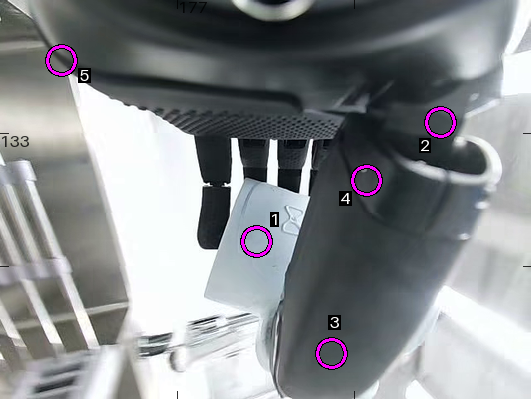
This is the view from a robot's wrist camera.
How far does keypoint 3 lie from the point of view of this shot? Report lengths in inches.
2.6

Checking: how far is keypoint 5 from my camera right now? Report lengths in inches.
1.8

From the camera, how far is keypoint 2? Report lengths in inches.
1.9

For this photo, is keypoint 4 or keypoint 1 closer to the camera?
keypoint 4

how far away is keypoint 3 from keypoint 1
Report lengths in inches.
2.4

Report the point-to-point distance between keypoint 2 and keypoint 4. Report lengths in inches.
0.7

